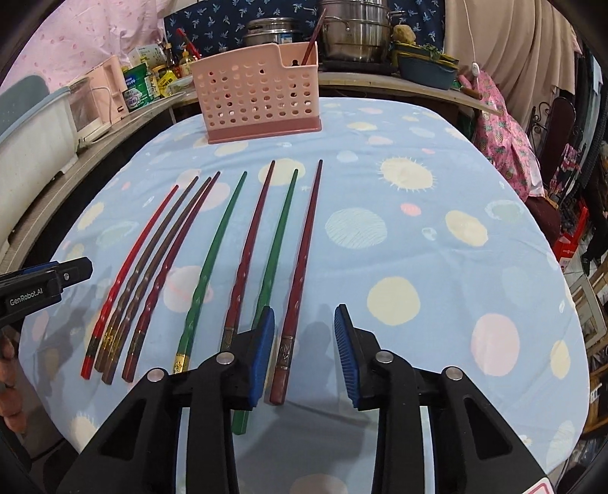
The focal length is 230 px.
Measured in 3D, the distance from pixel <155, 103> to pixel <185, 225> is 63.7 centimeters.
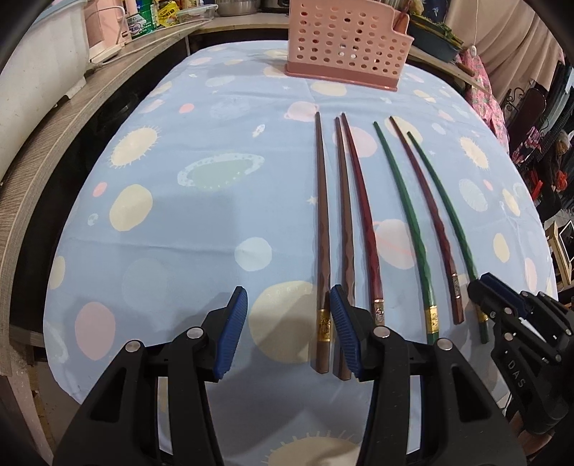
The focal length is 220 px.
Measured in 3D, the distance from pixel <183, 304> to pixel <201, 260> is 3.2 centimeters.
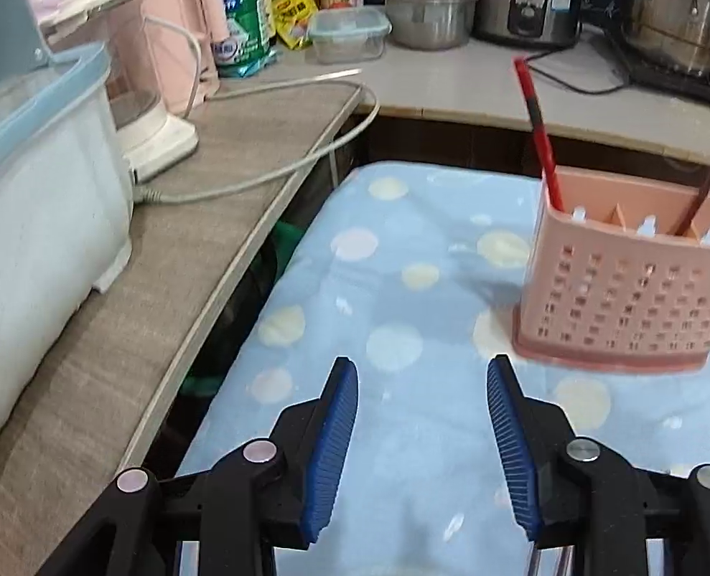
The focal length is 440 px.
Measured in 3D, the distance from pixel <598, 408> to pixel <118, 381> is 36.5 centimeters.
